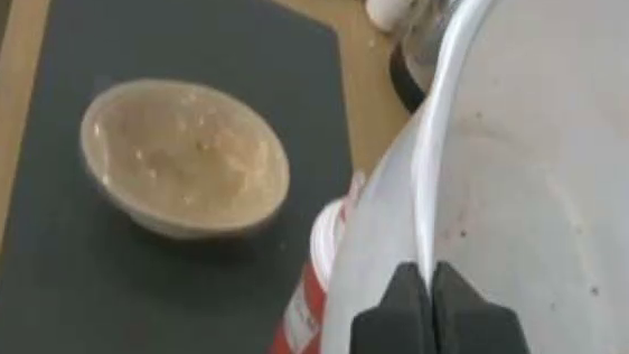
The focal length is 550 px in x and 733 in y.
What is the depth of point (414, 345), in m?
0.11
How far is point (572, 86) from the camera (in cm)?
22.9
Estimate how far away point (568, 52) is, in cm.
22.0
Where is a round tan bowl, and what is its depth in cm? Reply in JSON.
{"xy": [180, 156], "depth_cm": 62.3}
